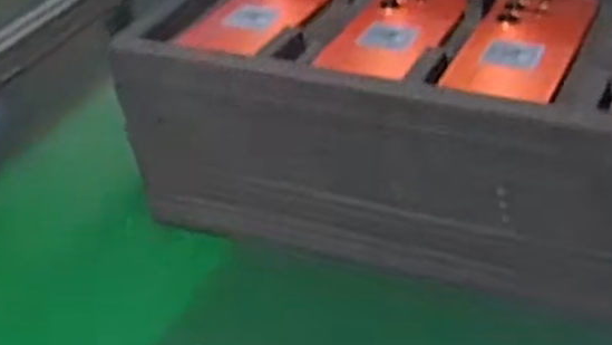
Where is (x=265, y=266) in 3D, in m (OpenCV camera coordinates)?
(-0.031, 0.072, 0.659)

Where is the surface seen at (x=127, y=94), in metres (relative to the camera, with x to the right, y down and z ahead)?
(-0.138, -0.060, 0.678)

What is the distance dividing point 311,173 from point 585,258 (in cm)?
20.7

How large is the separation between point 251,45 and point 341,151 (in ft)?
0.346

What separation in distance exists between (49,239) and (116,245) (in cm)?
6.0

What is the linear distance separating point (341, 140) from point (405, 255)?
9.4 centimetres

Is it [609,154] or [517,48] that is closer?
[609,154]

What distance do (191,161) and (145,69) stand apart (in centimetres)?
7.8

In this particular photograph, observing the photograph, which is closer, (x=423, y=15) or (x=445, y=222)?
(x=445, y=222)

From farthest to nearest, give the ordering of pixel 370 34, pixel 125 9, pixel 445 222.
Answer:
pixel 125 9
pixel 370 34
pixel 445 222

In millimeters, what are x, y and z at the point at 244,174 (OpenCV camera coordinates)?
(-47, 2, 660)

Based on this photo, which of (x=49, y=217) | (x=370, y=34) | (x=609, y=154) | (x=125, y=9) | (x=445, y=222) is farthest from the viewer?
(x=125, y=9)

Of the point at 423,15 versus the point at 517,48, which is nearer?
the point at 517,48

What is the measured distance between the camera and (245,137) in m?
0.647

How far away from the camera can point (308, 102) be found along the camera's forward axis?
0.614 meters

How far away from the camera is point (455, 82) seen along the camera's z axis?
0.585 metres

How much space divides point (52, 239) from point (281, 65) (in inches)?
10.12

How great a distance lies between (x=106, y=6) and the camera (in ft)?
3.754

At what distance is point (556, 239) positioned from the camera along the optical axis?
54.5cm

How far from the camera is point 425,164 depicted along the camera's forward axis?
1.893 ft

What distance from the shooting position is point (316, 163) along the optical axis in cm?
62.7

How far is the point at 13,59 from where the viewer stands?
3.489ft

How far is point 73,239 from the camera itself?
2.372ft
